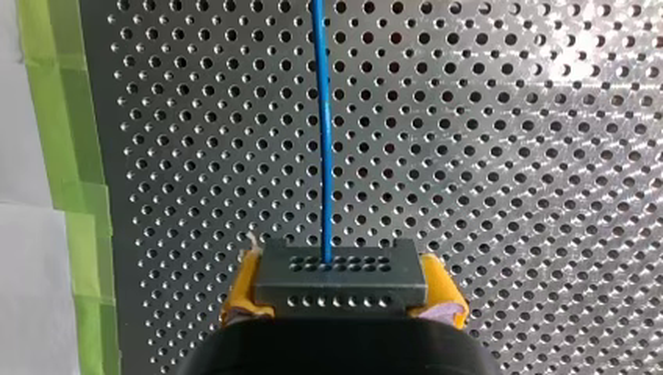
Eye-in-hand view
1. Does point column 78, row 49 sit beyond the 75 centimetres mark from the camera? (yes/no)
No.
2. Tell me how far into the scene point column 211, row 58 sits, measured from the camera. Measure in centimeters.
35.3 centimetres.
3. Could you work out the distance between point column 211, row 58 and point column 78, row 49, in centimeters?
10.3 centimetres.
